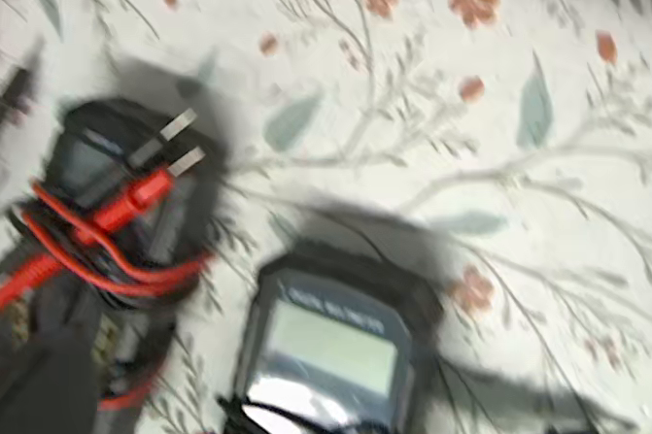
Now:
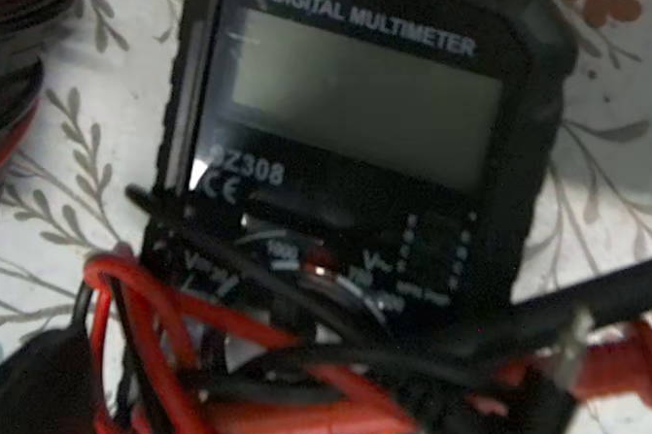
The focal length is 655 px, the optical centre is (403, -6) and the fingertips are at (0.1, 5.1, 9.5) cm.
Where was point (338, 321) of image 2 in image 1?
out of view
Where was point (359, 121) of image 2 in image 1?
[328, 364]
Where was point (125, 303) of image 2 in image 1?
out of view
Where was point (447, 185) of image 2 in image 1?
[372, 402]
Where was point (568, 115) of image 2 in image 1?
[455, 364]
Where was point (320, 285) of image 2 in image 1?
out of view
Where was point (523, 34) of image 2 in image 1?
[407, 321]
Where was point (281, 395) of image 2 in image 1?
out of view
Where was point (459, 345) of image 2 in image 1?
out of view
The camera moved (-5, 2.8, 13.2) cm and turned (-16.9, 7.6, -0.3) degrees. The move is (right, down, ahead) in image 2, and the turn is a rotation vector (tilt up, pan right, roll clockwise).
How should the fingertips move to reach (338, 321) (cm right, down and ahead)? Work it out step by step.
In image 1: out of view, so can't triangulate
Depth by eye ≈ 10.4 cm
Right of the camera ≈ -1.0 cm
Down from the camera ≈ 4.9 cm
Offset = (right, down, depth) − fingertips = (-1.0, 4.9, 10.4) − (0.1, 5.1, 9.5) = (-1.1, -0.2, 0.9) cm
Between the fingers? maybe
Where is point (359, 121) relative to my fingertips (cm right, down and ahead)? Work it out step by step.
In image 1: (328, 364)
Lens distortion: small
With the camera's turn undone = (328, 364) rotated by (16.9, -7.6, 0.3) degrees = (250, 144)
Disparity in x = 250 − 359 = -109 px
Pixels from centre = 250 − 403 = -153 px
Depth = (focal length × move right − pixels from centre × move ahead) / disparity = (655 × (-5) − (-153) × 13.2) / (-109) = (-3275 − (-2019.6)) / (-109) = -1255.4 / (-109) = 11.5 cm
Right of the camera = (x − centre x) × depth / focal length = (359 − 403) × 11.5 / 655 = -0.8 cm
Down from the camera = (y − centre y) × depth / focal length = (121 − (-6)) × 11.5 / 655 = 2.2 cm
Offset = (right, down, depth) − fingertips = (-0.8, 2.2, 11.5) − (0.1, 5.1, 9.5) = (-0.9, -2.9, 2.0) cm
Between the fingers? no
